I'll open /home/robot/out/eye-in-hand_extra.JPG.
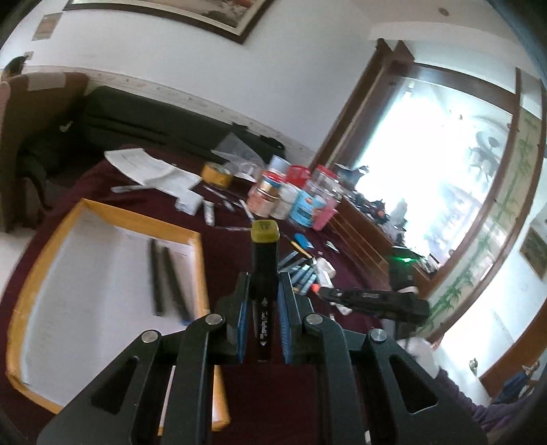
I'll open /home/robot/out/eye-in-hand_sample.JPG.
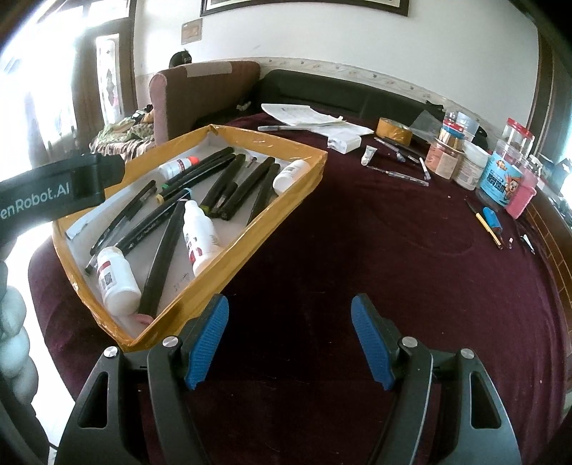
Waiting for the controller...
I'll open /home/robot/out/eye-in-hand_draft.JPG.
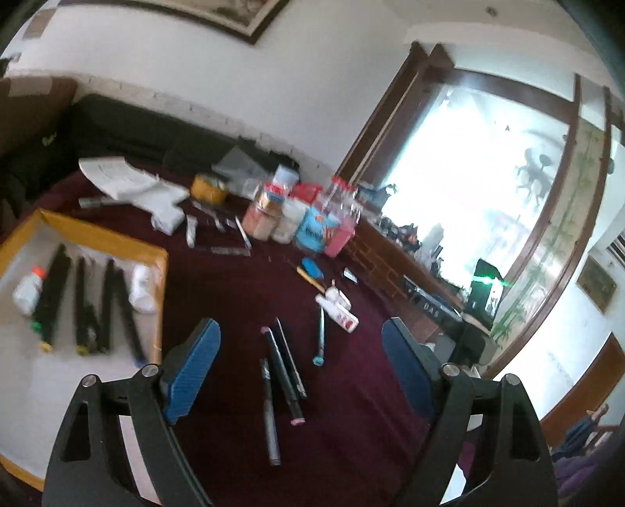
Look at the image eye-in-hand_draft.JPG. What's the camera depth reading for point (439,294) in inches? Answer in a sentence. It's about 39.9 in away.
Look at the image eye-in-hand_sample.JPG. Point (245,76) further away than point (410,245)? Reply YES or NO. YES
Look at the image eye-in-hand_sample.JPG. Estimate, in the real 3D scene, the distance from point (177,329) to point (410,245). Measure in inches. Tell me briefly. About 9.8 in apart.
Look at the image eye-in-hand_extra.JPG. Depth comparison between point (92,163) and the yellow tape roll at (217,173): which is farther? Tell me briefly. Point (92,163), I'd say.
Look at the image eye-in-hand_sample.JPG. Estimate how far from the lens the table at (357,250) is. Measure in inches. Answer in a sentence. That's 8.6 in.
